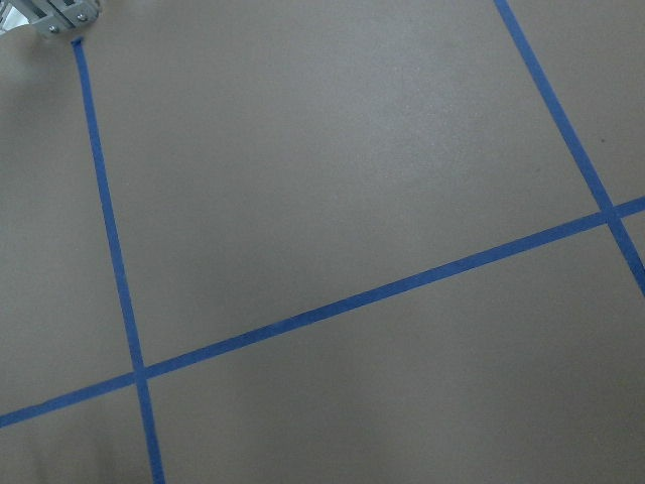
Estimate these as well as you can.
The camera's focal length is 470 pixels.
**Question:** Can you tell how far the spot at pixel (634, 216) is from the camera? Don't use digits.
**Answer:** thirty-five centimetres

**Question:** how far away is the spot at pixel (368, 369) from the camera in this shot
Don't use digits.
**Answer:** thirty-six centimetres

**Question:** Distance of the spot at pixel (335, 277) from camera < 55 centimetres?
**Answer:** yep

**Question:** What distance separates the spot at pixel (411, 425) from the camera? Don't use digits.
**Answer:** thirty-four centimetres

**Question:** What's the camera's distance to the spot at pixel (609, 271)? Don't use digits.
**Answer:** thirty-four centimetres

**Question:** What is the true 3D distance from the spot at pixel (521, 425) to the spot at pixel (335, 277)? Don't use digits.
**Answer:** seventeen centimetres

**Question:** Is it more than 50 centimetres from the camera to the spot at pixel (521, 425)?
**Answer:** nope

